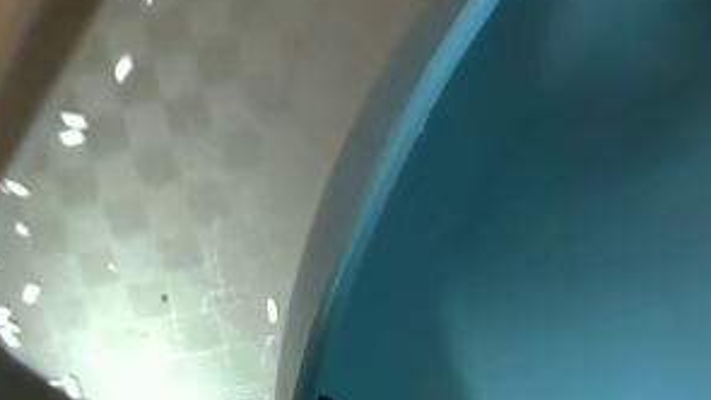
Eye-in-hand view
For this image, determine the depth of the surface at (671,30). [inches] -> 4.8 inches.
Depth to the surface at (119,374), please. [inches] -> 9.1 inches.
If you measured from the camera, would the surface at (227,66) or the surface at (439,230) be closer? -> The surface at (439,230).
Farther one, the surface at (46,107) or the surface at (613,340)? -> The surface at (46,107).
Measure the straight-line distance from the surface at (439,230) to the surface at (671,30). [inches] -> 1.8 inches.
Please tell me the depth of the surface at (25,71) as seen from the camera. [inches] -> 8.6 inches.
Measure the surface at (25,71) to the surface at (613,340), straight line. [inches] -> 6.8 inches.
